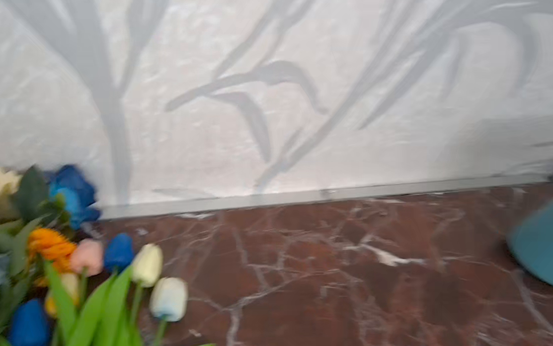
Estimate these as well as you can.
From the camera, the surface at (422,183) is more distant than the surface at (410,303) by 0.208 metres.
Comparing the surface at (312,282) and the surface at (253,162), the more distant object is the surface at (253,162).
Between the surface at (312,282) and the surface at (253,162), the distance is 0.175 metres.
The range from the camera to the surface at (318,218) is 0.504 metres.
Between the surface at (534,257) and the surface at (224,286), the one more in the foreground is the surface at (224,286).
In the real scene, the surface at (534,257) and the surface at (224,286) are separated by 0.427 metres, point to point.
